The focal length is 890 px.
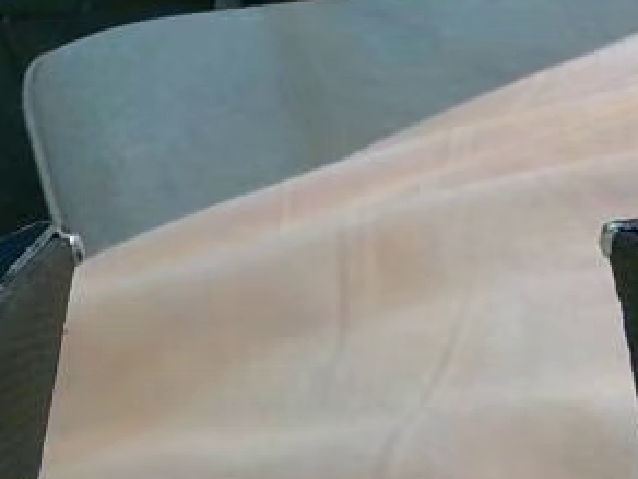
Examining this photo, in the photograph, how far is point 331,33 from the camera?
57.5cm

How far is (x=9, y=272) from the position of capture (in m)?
0.088

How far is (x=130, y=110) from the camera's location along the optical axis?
50.4 centimetres

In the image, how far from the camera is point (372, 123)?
1.695 feet

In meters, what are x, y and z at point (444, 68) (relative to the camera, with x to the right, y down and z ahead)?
(0.080, -0.108, 0.566)

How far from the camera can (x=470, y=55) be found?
0.582 meters

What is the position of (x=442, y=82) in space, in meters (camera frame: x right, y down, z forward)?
(0.077, -0.098, 0.556)

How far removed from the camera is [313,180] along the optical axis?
0.239 meters

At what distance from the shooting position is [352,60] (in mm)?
557

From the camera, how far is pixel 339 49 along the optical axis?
1.851 feet

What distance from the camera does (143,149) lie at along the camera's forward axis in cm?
48.3
